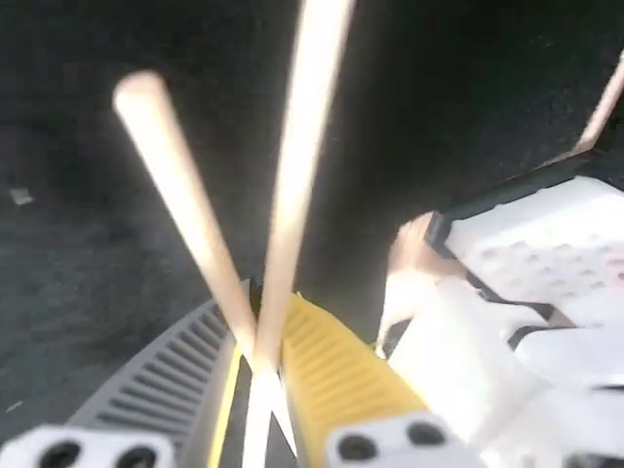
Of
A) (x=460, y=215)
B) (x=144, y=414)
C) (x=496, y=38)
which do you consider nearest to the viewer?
(x=144, y=414)

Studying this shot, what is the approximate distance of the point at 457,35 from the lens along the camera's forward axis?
129 mm

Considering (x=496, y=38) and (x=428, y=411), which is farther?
(x=496, y=38)

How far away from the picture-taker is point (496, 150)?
147 mm

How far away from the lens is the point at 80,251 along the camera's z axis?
14.9 centimetres

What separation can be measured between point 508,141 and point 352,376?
97 mm

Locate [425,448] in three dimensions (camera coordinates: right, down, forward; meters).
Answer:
(0.021, 0.037, 0.074)

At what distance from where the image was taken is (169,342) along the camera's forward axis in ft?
0.333

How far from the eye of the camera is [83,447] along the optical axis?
69mm

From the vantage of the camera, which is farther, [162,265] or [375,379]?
[162,265]

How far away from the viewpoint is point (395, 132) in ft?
0.463

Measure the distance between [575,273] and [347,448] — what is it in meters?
0.119

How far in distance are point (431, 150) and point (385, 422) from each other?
0.307ft

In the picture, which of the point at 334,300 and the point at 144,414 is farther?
the point at 334,300

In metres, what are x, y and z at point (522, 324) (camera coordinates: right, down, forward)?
(0.073, 0.032, 0.146)

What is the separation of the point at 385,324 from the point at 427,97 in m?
0.090

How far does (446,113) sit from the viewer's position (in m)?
0.140

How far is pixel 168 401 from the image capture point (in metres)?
0.086

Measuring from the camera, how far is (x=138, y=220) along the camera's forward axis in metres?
0.146

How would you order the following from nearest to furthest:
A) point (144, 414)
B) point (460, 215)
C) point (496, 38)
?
1. point (144, 414)
2. point (496, 38)
3. point (460, 215)

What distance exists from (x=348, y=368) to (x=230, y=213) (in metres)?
0.071

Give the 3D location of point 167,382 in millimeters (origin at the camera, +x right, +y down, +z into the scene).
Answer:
(-27, 32, 91)

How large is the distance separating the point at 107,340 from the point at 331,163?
10.7 centimetres
